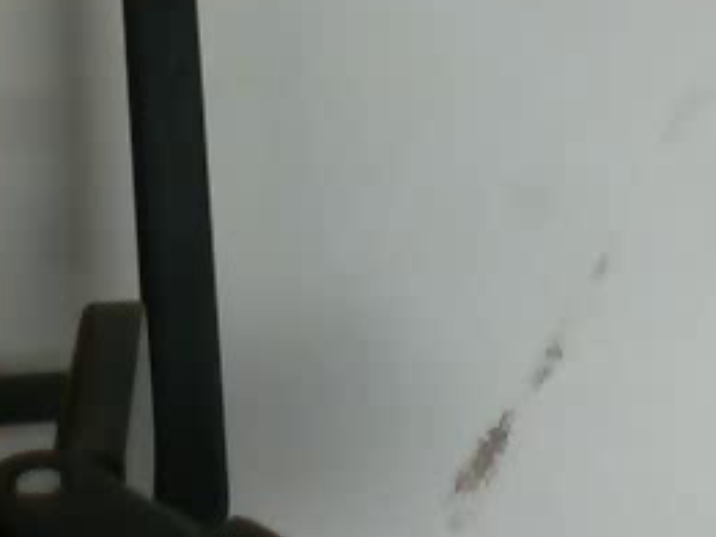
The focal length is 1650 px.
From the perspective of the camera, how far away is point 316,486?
0.336 m

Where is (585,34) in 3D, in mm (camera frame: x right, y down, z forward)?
(47, -48, 343)

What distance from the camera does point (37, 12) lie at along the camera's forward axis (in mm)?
334

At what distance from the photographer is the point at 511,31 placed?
0.342m

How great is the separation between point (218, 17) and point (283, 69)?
0.057ft

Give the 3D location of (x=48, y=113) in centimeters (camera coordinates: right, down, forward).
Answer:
(-6.3, -3.1, 33.3)

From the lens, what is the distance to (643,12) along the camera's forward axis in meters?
0.344

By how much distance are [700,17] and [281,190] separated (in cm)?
9.3

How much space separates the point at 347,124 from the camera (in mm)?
339

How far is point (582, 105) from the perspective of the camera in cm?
34.2

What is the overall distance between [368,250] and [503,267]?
27 millimetres

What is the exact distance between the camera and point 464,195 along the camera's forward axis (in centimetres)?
34.0

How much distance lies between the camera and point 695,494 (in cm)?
34.0

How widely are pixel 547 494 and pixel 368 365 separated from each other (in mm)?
43

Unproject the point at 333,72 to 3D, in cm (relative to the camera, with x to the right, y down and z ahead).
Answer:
(-0.5, -4.0, 33.9)

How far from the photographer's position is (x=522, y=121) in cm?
34.1

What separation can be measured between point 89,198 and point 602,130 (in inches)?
4.15

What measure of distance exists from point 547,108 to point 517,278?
0.116 ft
